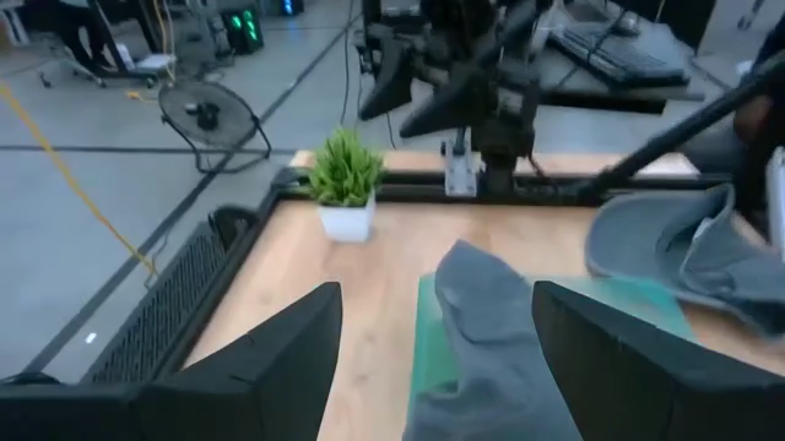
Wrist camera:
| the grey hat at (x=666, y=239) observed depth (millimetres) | 517 |
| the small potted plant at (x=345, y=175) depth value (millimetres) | 509 |
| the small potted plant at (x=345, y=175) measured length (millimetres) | 156 |
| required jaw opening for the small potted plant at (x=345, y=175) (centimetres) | 8.7 |
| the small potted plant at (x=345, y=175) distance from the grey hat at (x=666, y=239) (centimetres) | 42.9 |
